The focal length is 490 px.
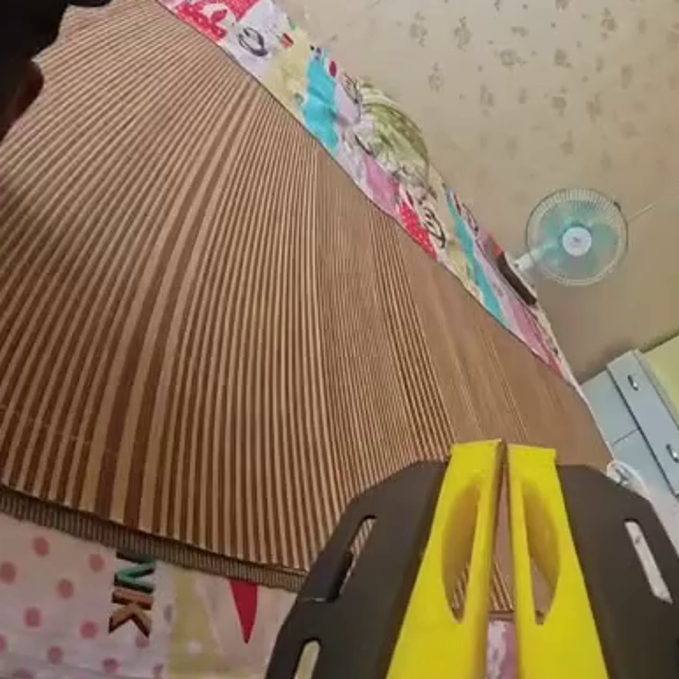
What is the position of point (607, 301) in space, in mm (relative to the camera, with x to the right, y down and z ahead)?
(1472, -269, 2535)

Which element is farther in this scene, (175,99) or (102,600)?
(175,99)

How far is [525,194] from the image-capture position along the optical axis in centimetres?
213.8

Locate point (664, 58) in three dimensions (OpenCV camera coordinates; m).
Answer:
(1.224, -1.292, 1.677)

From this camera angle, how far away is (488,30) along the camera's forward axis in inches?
66.68

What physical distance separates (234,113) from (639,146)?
194.4cm

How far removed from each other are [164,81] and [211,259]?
36.2 centimetres

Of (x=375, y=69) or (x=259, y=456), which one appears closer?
(x=259, y=456)

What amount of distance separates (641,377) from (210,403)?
2948 millimetres

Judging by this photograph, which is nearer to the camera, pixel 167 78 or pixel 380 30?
pixel 167 78

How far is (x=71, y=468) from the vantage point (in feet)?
0.97

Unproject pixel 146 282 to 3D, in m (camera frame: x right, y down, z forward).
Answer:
(-0.176, -0.056, 0.455)

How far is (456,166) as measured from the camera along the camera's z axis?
6.744 feet

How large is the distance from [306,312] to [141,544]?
38.1 cm

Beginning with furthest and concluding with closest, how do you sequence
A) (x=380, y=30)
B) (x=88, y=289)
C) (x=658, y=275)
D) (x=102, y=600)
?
(x=658, y=275) > (x=380, y=30) > (x=88, y=289) > (x=102, y=600)

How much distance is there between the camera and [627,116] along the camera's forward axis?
1.87 m

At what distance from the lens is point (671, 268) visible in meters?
2.38

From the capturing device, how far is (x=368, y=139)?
1500 mm

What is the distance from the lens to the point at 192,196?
23.44 inches

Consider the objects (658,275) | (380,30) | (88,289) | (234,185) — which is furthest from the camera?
(658,275)

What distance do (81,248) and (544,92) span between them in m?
1.97

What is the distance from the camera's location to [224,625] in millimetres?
305

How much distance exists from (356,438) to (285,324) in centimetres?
15.3
